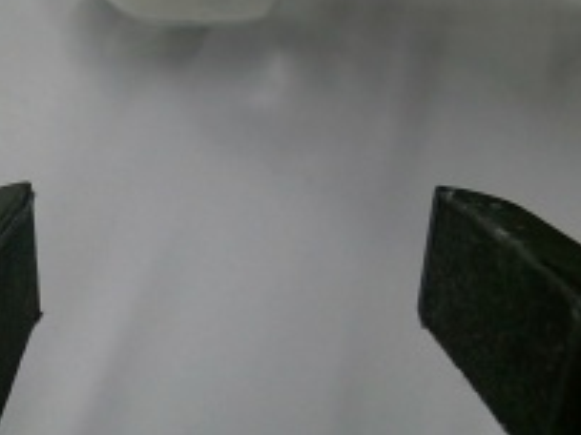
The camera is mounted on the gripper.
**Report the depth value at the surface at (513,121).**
About 11.9in

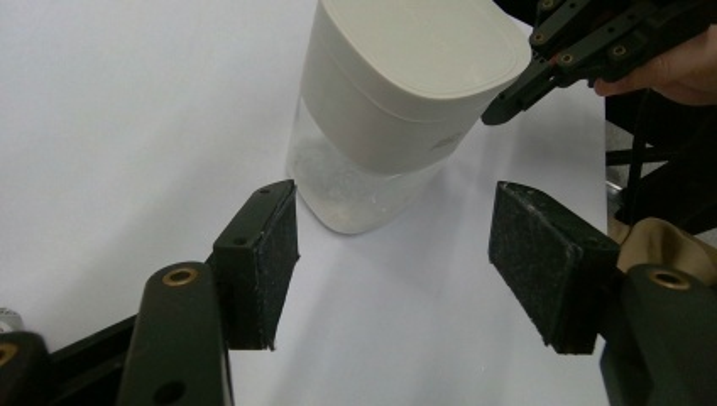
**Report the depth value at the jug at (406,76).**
About 5.2in

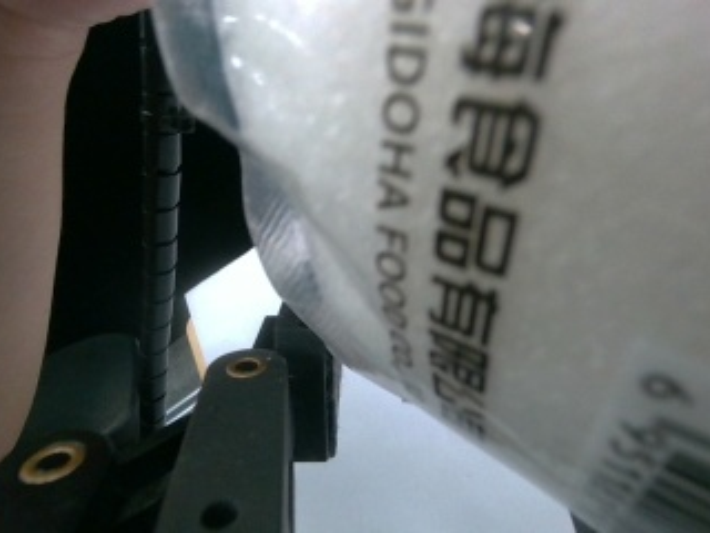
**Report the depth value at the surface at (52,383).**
About 10.2in

